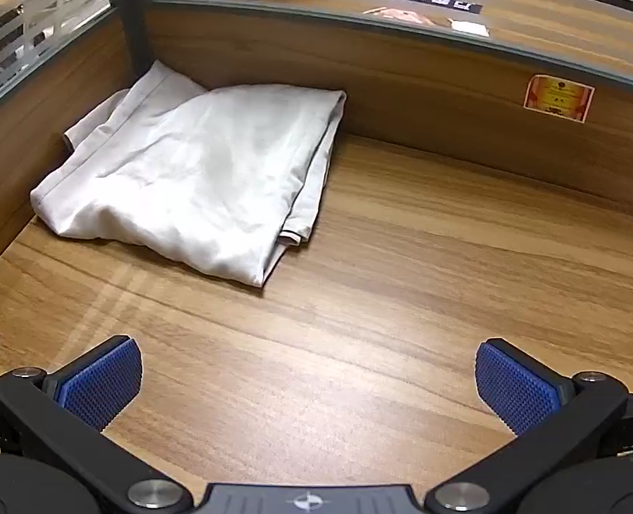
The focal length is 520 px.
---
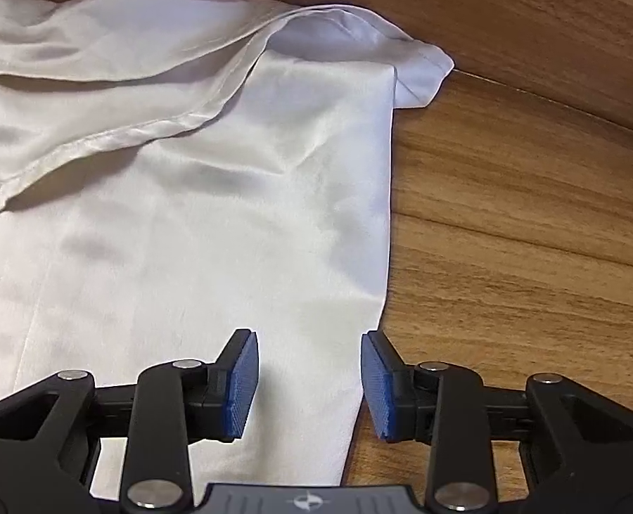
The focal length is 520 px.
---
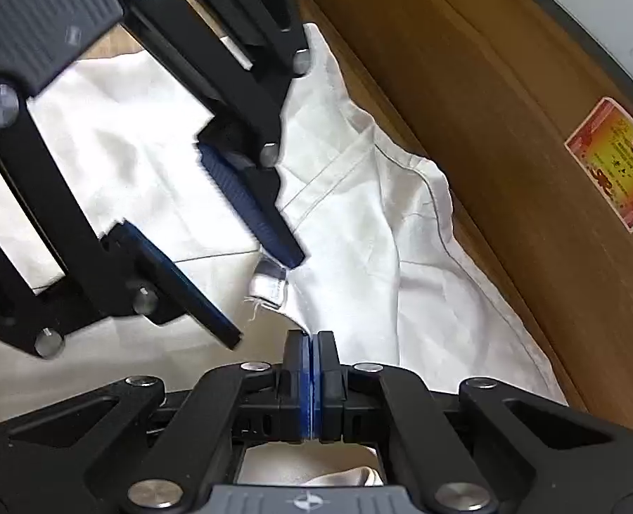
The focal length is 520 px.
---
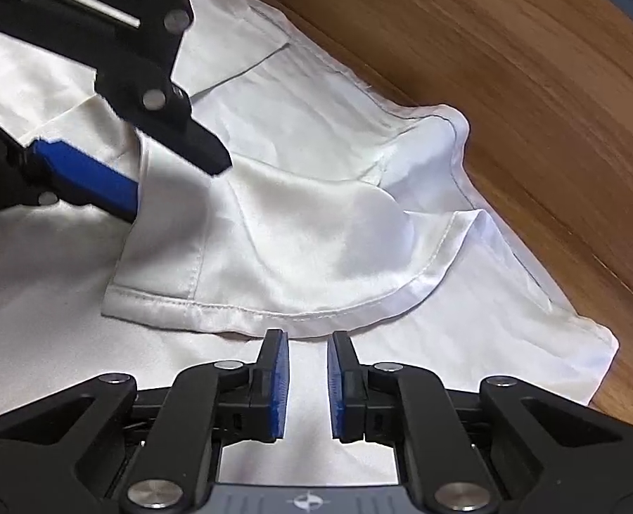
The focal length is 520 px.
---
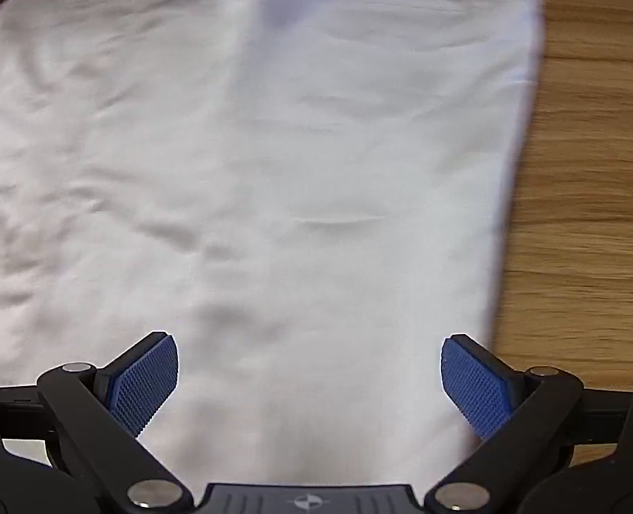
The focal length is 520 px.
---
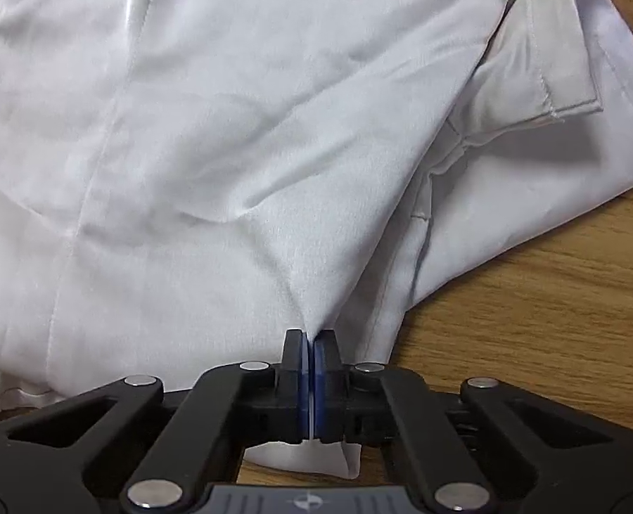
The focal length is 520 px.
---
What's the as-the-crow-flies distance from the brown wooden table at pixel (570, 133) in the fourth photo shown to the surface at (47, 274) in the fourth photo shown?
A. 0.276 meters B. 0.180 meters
A
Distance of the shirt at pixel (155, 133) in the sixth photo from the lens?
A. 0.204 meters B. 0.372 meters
A
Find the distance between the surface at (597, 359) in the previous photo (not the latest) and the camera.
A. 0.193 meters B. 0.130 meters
A
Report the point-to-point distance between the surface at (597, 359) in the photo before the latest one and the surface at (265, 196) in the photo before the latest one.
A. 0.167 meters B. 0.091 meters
A
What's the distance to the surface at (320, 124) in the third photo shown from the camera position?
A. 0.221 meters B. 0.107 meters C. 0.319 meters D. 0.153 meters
C
